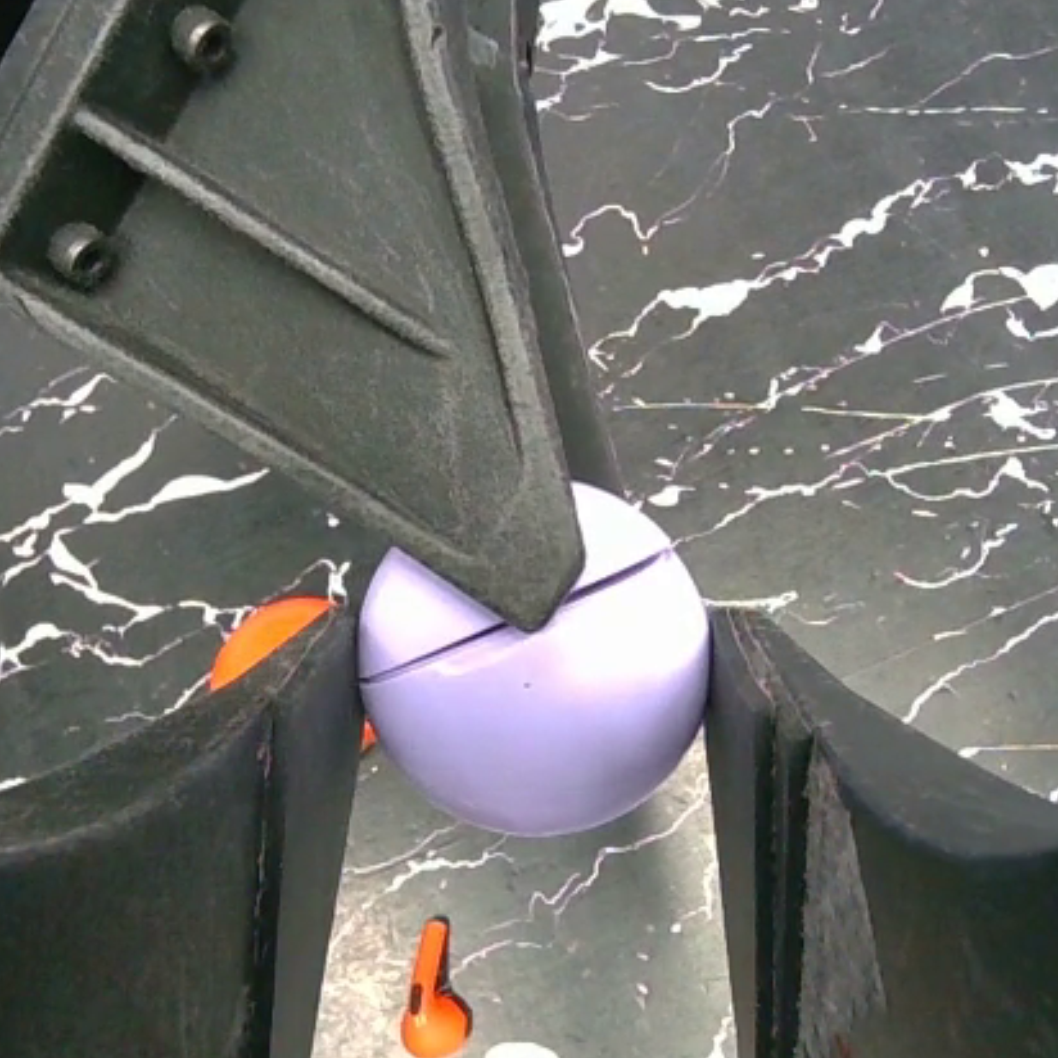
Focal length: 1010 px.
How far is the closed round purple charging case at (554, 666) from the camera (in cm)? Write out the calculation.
Actual span ≈ 4.7 cm
Opposite edges: (378, 731), (704, 612)
Span in pixels = √((704 − 378)² + (731 − 612)²) = 347 px
Distance = focal length × actual span ÷ span in pixels = 1010 × 4.7 ÷ 347 = 13.7 cm
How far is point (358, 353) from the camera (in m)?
0.123
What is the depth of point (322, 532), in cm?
30.7
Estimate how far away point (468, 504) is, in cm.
12.5
